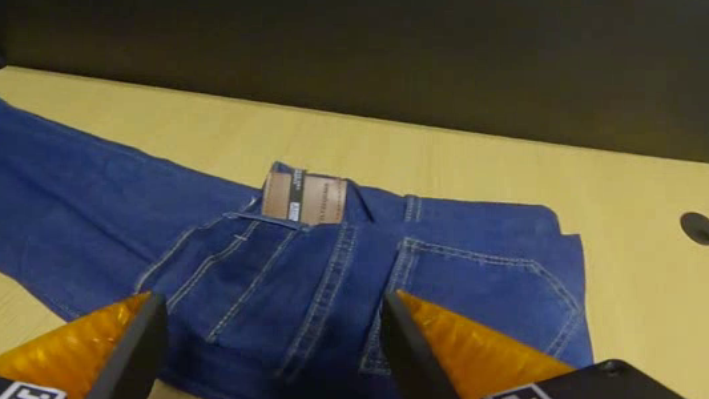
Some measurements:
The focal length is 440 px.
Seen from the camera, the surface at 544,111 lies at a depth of 41 cm.
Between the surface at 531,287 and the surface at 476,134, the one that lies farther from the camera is the surface at 476,134.
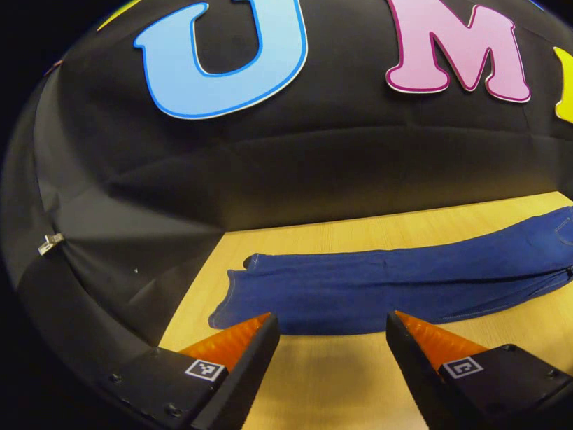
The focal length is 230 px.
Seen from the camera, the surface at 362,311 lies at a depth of 31 cm.
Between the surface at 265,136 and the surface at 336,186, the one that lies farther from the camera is the surface at 336,186.
